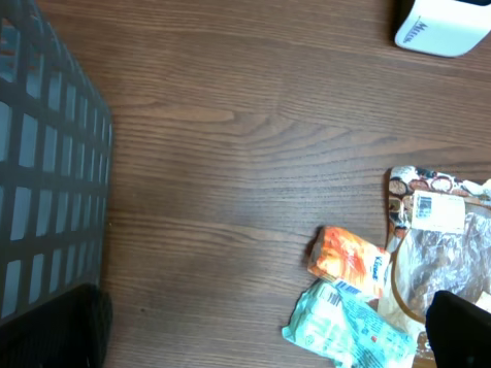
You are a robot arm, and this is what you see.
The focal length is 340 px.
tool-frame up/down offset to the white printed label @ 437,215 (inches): 4.2 down
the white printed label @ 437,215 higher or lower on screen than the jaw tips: higher
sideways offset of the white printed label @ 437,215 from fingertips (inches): 6.9 right
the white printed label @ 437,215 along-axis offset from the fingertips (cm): 22.3
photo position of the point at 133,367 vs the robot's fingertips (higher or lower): lower
